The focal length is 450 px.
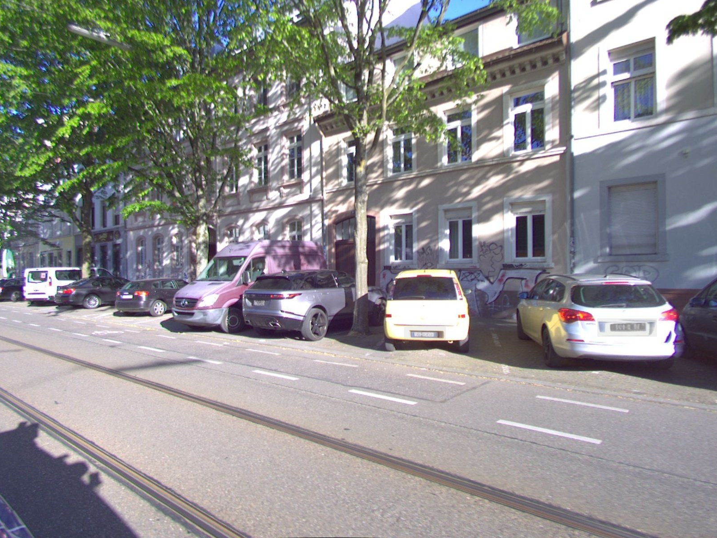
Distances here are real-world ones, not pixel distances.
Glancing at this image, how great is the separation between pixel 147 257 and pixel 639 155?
2588 cm

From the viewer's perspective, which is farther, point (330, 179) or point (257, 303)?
point (330, 179)

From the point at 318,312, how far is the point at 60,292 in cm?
1586

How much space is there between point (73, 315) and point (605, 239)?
63.1 ft

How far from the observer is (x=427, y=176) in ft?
50.0

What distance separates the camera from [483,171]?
14090 mm

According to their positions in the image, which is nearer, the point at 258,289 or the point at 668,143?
the point at 258,289

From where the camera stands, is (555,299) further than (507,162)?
No

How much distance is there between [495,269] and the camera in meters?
13.9

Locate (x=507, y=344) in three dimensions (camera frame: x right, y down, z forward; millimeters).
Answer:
(2992, 1490, 9225)

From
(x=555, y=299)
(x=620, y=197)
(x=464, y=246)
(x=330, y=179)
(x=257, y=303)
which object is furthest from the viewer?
(x=330, y=179)

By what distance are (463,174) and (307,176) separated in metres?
6.97

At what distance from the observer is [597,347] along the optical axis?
6.61m

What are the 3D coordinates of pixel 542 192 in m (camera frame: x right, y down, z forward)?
(5.21, -2.12, 13.04)

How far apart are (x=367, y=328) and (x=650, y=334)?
6.04 m

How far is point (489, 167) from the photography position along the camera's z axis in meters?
14.0

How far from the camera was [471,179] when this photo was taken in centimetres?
1429

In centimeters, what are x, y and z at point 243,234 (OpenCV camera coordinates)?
(-563, -165, 2144)

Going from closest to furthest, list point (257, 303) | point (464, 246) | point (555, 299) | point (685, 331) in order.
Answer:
point (685, 331), point (555, 299), point (257, 303), point (464, 246)

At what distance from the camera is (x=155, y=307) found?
16.4m

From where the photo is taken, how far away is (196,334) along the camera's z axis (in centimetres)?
1202

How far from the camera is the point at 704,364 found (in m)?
7.26

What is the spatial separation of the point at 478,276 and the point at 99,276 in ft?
59.9
